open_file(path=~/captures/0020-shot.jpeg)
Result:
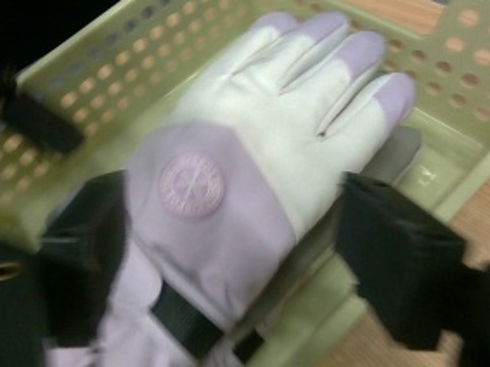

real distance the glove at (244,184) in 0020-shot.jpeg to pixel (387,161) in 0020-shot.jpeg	8 centimetres
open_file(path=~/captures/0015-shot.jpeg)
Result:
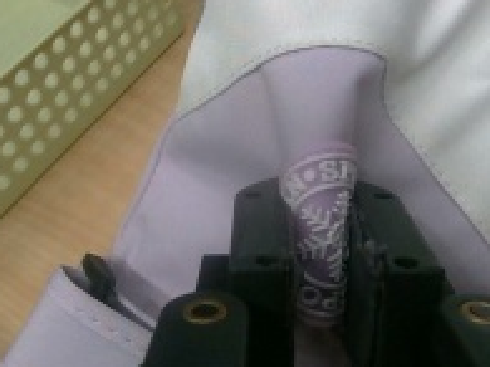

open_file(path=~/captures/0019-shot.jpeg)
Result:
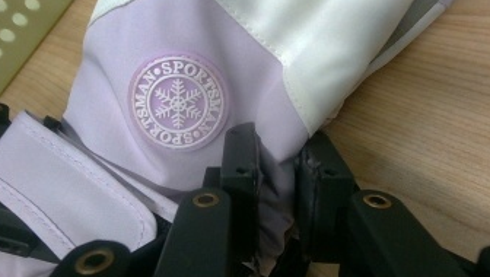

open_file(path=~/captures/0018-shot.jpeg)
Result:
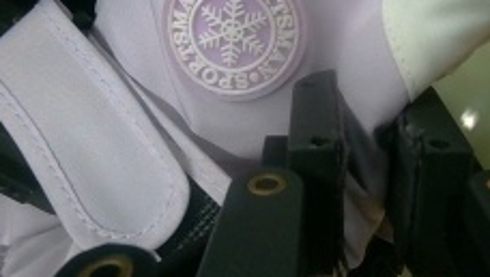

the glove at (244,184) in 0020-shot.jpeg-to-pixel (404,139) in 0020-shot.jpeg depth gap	5 centimetres
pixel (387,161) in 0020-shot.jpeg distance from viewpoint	20 centimetres
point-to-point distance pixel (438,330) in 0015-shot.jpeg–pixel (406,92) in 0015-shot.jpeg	5 centimetres
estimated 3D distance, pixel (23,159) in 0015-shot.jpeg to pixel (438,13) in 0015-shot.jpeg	29 centimetres
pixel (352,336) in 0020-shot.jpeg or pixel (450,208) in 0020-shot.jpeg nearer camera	pixel (450,208) in 0020-shot.jpeg
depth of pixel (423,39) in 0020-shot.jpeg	22 centimetres
